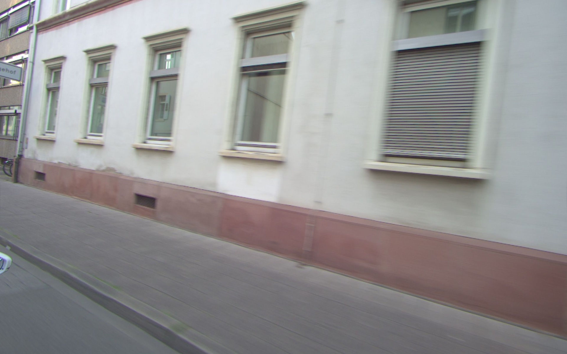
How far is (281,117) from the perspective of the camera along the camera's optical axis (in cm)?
623

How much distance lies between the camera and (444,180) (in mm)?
3934

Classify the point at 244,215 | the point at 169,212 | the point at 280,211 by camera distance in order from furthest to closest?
the point at 169,212 → the point at 244,215 → the point at 280,211

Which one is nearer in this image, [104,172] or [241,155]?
[241,155]

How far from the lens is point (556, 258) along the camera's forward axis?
3295mm

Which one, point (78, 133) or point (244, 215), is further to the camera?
point (78, 133)

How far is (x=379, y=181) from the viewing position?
14.3 ft

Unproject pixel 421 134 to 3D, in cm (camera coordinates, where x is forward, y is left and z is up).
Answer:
(419, -196, 70)

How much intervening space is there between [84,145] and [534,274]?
10581 millimetres

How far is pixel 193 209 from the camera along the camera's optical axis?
6173 millimetres

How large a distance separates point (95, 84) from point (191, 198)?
5.57 meters

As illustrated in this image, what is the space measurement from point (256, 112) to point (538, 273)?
7193 mm

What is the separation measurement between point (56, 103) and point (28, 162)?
102 inches

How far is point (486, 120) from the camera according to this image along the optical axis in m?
3.72

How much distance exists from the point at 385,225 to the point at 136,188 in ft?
19.5

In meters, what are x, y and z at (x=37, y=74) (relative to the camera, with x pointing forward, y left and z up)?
(10.75, 9.14, 3.94)

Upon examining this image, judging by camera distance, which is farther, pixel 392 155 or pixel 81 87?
pixel 81 87

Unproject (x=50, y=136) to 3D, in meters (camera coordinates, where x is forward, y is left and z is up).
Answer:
(9.98, 8.03, 1.59)

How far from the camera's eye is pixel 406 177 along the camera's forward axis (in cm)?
418

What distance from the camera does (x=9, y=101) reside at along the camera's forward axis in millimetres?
17526

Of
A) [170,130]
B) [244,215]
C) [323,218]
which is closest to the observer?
[323,218]

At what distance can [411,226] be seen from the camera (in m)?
4.11

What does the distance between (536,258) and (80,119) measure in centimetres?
1103
